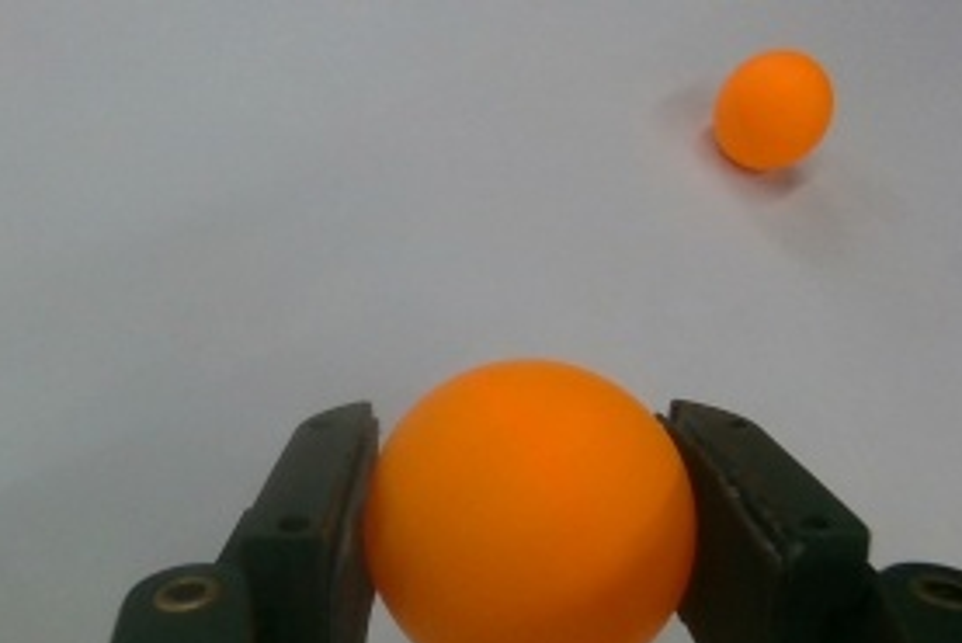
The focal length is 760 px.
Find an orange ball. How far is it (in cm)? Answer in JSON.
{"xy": [533, 495], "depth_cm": 6.9}
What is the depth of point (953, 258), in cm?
28.1
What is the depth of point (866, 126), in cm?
31.1
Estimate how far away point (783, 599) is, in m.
0.06
